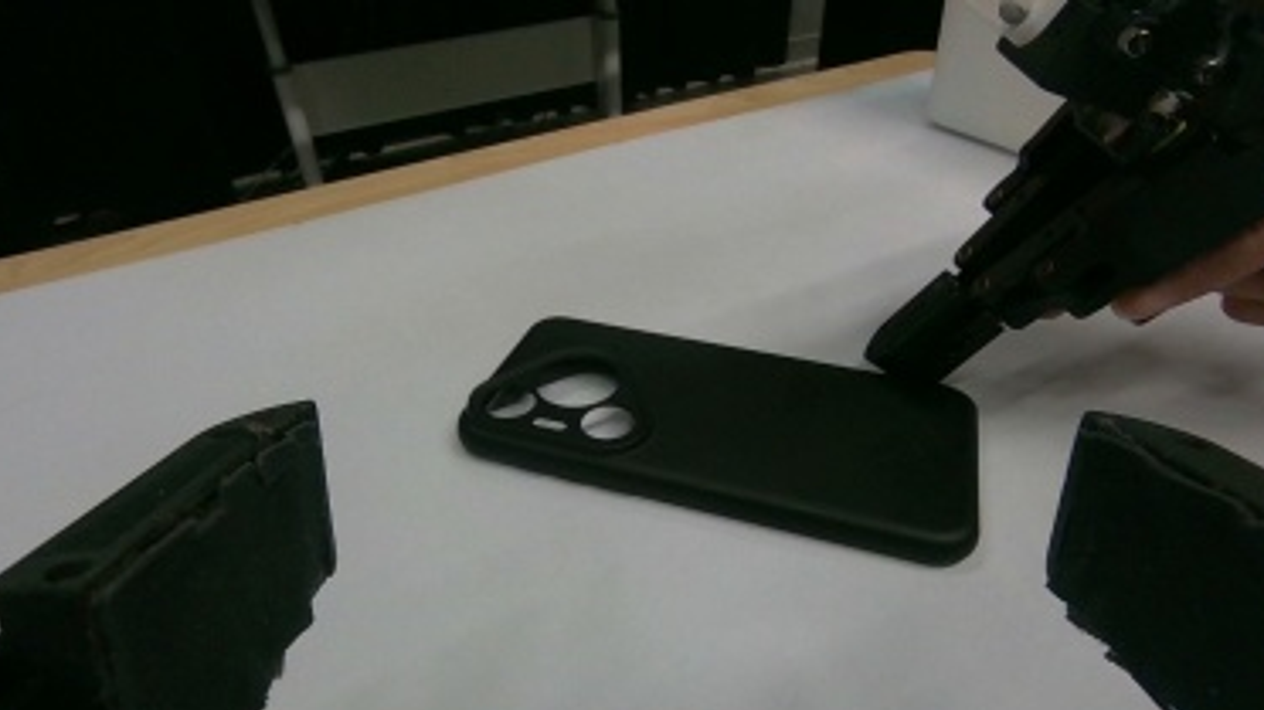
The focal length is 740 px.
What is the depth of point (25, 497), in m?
0.236
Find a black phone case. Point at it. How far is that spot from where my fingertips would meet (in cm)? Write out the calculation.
Where the fingertips would meet: pixel (684, 457), depth ≈ 11.4 cm
Black phone case: pixel (823, 450), depth ≈ 23.2 cm
Forward = object depth - fingertip depth = 23.2 - 11.4 = 11.8 cm
Right of the fingertips ≈ 5.4 cm
Down from the fingertips ≈ 0.6 cm
Straight-line distance = sqrt(forward^2 + right^2 + down^2) = sqrt(11.8^2 + 5.4^2 + 0.6^2) = 13.0 cm
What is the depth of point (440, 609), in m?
0.200
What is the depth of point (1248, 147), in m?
0.179
